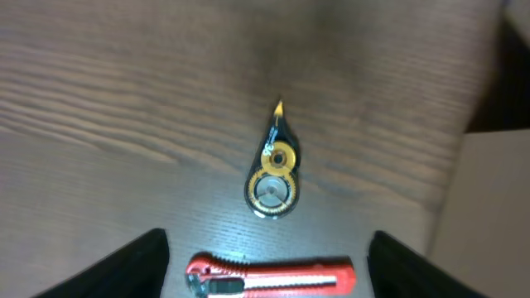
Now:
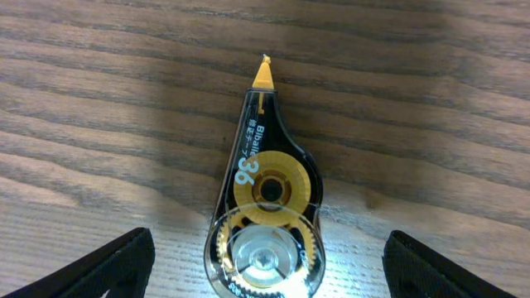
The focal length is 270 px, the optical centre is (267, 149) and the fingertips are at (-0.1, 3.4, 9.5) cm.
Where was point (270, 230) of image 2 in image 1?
[275, 178]
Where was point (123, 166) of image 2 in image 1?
[206, 146]
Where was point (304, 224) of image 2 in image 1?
[291, 175]
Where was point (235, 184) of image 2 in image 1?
[262, 155]
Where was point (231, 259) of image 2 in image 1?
[256, 190]
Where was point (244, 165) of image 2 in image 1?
[267, 146]
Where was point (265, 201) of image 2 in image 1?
[275, 163]
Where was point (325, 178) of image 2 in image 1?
[302, 156]
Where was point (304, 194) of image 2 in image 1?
[292, 161]
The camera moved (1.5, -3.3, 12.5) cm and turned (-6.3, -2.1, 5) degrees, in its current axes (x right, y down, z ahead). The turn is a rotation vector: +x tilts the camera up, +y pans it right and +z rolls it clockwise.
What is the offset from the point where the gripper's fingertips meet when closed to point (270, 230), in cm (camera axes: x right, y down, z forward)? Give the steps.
In image 1: (275, 178)
Lens distortion: small
With the camera's turn undone = (275, 178) rotated by (6.3, 2.1, -5) degrees = (286, 147)
Parallax in y = 147 - 230 = -83 px
Pixels from centre = 147 - 149 = -2 px
Depth = (focal length * move down - pixels from centre * move ahead) / parallax = (270 * (-3.3) - (-2) * 12.5) / (-83) = (-891 - (-25)) / (-83) = -866 / (-83) = 10.4 cm
Right of the camera = (x - centre x) * depth / focal length = (270 - 267) * 10.4 / 270 = 0.1 cm
Down from the camera = (y - centre y) * depth / focal length = (230 - 149) * 10.4 / 270 = 3.1 cm
From the fingertips = (right, down, depth) - fingertips = (0.1, 3.1, 10.4) - (-0.1, 3.4, 9.5) = (0.2, -0.3, 0.9) cm
Would the fingertips close on that exact spot? maybe
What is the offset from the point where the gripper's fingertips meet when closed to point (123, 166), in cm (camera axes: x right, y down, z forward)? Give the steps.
In image 1: (206, 146)
Lens distortion: small
With the camera's turn undone = (206, 146) rotated by (6.3, 2.1, -5) degrees = (215, 121)
Parallax in x = 215 - 123 = 92 px
Pixels from centre = 215 - 267 = -52 px
Depth = (focal length * move right - pixels from centre * move ahead) / parallax = (270 * 1.5 - (-52) * 12.5) / 92 = (405 - (-650)) / 92 = 1055 / 92 = 11.5 cm
Right of the camera = (x - centre x) * depth / focal length = (123 - 267) * 11.5 / 270 = -6.1 cm
Down from the camera = (y - centre y) * depth / focal length = (166 - 149) * 11.5 / 270 = 0.7 cm
From the fingertips = (right, down, depth) - fingertips = (-6.1, 0.7, 11.5) - (-0.1, 3.4, 9.5) = (-6.0, -2.7, 2.0) cm
Would the fingertips close on that exact spot? no
